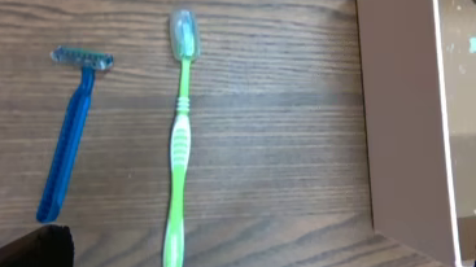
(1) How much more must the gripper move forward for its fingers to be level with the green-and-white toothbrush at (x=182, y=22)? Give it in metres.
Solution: Approx. 0.204 m.
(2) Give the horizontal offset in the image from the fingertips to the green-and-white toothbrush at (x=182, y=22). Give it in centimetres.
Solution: Left by 5.9 cm.
